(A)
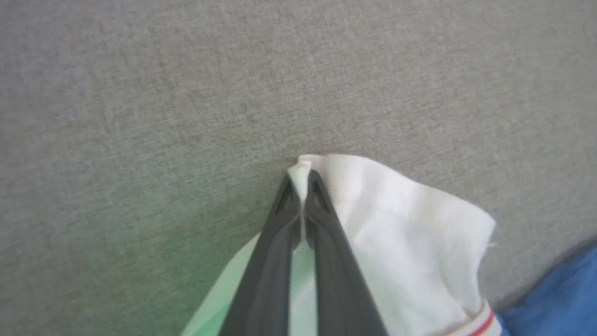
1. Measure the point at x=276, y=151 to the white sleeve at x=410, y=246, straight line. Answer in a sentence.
The distance separating the point at x=276, y=151 and the white sleeve at x=410, y=246 is roughly 2.7 inches.
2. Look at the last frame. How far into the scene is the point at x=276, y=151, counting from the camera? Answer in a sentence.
Measured from the camera, the point at x=276, y=151 is 3.9 inches away.
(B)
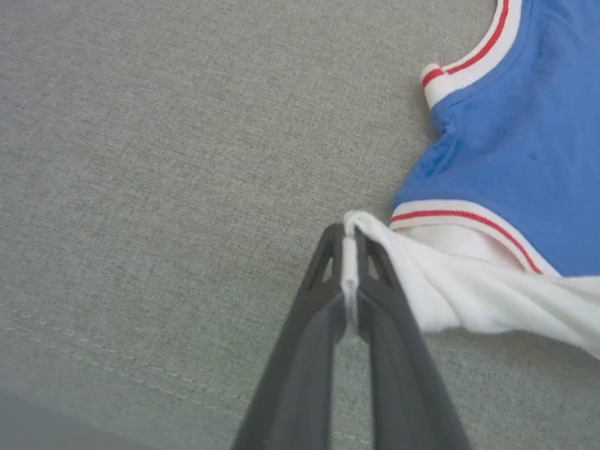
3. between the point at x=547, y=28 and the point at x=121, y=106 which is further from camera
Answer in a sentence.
Comparing how far the point at x=547, y=28 and the point at x=121, y=106 are from the camera, the farther is the point at x=547, y=28.
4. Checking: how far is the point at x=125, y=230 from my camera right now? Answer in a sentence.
Seen from the camera, the point at x=125, y=230 lies at a depth of 6.2 inches.
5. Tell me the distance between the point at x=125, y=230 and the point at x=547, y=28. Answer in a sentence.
Going straight from the point at x=125, y=230 to the point at x=547, y=28 covers 10.7 inches.
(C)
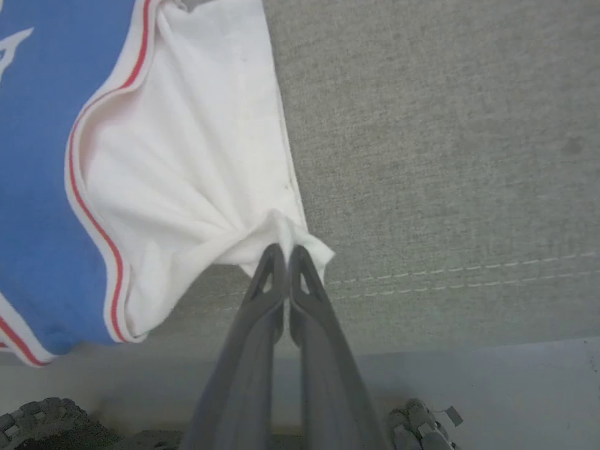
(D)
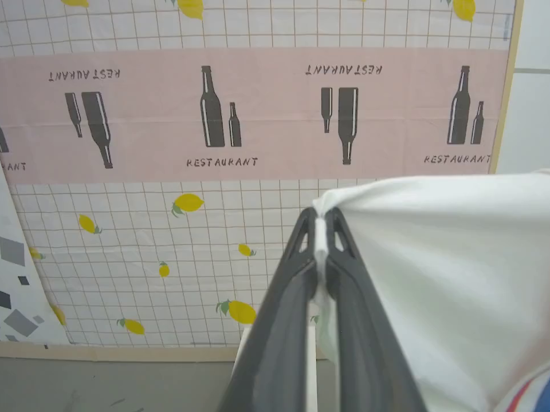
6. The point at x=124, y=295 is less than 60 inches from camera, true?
yes
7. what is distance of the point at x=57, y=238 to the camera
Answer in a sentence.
The camera sees the point at x=57, y=238 at a depth of 29.5 inches.
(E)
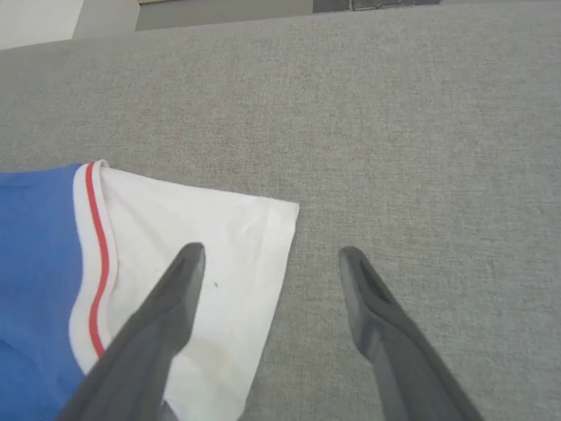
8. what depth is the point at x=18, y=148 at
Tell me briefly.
The depth of the point at x=18, y=148 is 8.2 inches.
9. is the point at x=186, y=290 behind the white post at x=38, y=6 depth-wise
no
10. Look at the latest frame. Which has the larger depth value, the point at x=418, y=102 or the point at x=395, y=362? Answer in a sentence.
Given the point at x=418, y=102 and the point at x=395, y=362, the farther one from the lens is the point at x=418, y=102.
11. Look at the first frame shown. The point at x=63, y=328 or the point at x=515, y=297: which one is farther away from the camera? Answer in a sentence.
Out of the point at x=63, y=328 and the point at x=515, y=297, the one further from the camera is the point at x=515, y=297.
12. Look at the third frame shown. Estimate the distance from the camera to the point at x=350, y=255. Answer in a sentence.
From the lens, the point at x=350, y=255 is about 5.5 inches away.
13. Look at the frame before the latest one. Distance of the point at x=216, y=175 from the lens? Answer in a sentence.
The z-distance from the camera to the point at x=216, y=175 is 25.8 inches.
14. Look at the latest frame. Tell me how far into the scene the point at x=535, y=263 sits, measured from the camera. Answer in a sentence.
The z-distance from the camera to the point at x=535, y=263 is 6.2 inches.
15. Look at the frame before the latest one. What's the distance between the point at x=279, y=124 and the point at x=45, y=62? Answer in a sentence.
Going straight from the point at x=279, y=124 to the point at x=45, y=62 covers 19.1 inches.
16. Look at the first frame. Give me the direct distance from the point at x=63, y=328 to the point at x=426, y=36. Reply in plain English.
Straight-line distance, the point at x=63, y=328 to the point at x=426, y=36: 7.7 inches.
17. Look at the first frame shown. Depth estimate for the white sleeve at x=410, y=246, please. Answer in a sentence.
The white sleeve at x=410, y=246 appears at a camera distance of 4.0 inches.
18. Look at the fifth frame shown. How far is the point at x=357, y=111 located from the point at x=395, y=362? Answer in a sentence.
The estimated distance from the point at x=395, y=362 to the point at x=357, y=111 is 5.8 inches.
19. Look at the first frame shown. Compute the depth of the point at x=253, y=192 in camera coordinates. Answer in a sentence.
The camera sees the point at x=253, y=192 at a depth of 3.8 inches.
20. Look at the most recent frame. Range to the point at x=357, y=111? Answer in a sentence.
The distance from the camera to the point at x=357, y=111 is 7.5 inches.
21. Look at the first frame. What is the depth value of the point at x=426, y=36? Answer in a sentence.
The point at x=426, y=36 lies at roughly 4.4 inches from the camera.
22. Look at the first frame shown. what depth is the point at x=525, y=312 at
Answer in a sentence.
As far as I can tell, the point at x=525, y=312 is 4.2 inches from the camera.
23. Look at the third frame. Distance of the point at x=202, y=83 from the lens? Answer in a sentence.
The range from the camera to the point at x=202, y=83 is 5.2 inches.
